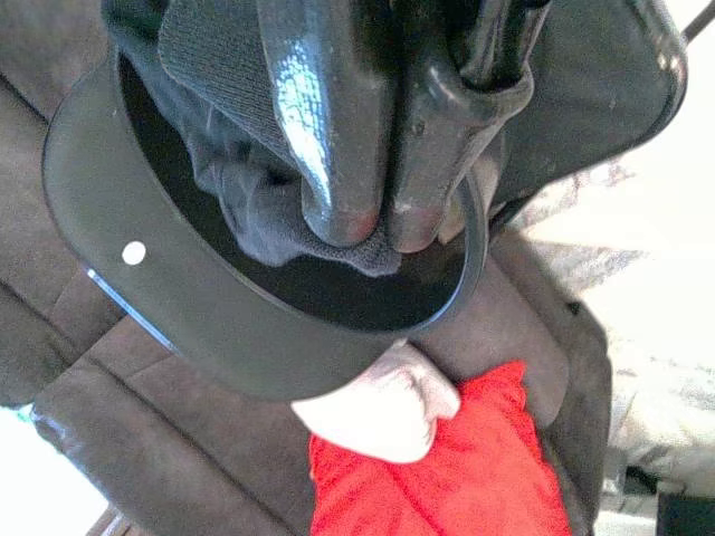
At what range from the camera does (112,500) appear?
3.193 feet

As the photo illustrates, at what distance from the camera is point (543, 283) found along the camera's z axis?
87.3 cm

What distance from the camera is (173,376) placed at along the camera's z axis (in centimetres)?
97.7

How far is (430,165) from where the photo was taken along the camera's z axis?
67mm

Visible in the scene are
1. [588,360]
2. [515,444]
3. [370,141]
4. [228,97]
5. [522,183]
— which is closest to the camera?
[370,141]

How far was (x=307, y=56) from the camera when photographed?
5.6 cm

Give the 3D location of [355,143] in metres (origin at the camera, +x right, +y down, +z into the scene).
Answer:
(0.000, -0.018, 0.063)

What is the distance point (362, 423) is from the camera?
2.067 feet

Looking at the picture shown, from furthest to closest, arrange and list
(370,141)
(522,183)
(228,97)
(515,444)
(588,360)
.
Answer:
1. (588,360)
2. (515,444)
3. (522,183)
4. (228,97)
5. (370,141)

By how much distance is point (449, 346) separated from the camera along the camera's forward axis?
678 mm

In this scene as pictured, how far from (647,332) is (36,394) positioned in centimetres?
133.9

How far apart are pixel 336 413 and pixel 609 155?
0.480 meters

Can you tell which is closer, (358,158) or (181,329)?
(358,158)

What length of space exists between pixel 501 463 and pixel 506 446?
0.029m

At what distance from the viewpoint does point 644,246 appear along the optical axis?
0.846m

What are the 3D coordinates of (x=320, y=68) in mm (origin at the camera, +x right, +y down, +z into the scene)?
(-5, -26, 56)

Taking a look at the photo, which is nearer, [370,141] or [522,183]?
[370,141]

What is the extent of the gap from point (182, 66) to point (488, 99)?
0.247 ft

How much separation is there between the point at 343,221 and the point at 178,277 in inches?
16.66

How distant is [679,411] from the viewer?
1.071 meters

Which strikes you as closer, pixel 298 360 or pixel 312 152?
pixel 312 152

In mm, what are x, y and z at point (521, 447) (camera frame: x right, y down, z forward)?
(253, 272, 678)

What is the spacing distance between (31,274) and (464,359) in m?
0.878
